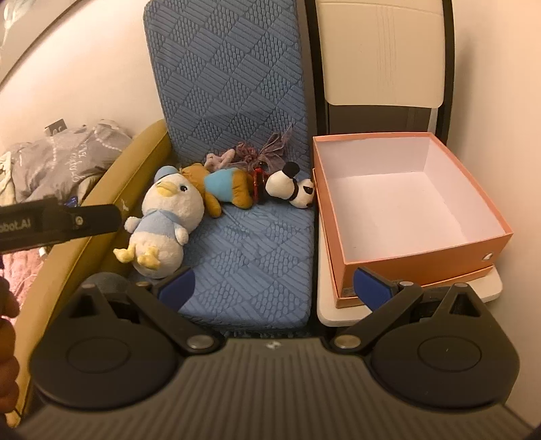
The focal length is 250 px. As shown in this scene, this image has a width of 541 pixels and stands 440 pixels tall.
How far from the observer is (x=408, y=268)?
283 mm

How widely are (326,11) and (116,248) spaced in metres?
0.611

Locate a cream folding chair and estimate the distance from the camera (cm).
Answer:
(379,51), 40.8 cm

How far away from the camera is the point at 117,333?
0.055 metres

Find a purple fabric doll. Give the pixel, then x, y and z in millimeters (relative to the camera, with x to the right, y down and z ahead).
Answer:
[253,154], at (-48, -149, 536)

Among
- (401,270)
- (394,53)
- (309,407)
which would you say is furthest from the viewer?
(394,53)

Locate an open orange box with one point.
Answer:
(416, 250)

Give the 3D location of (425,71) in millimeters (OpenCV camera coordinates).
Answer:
(342, -345, 425)

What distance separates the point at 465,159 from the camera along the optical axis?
0.547m

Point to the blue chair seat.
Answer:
(257, 250)

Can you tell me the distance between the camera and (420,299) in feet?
0.255

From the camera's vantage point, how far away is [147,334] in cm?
5.8

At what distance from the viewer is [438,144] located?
0.471 m

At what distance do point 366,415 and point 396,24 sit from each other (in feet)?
2.008

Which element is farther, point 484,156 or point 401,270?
point 484,156

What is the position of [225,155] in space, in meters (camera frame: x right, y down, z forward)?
(-0.111, -0.149, 0.535)

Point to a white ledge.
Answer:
(487, 288)

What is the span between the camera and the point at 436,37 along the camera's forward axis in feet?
1.212

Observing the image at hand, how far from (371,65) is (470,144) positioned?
1.168 ft

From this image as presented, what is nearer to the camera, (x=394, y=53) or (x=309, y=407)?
(x=309, y=407)

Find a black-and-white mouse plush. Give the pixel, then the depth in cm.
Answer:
[291,188], 46.3 cm

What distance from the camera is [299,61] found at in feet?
1.386

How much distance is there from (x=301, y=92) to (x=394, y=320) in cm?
49.0
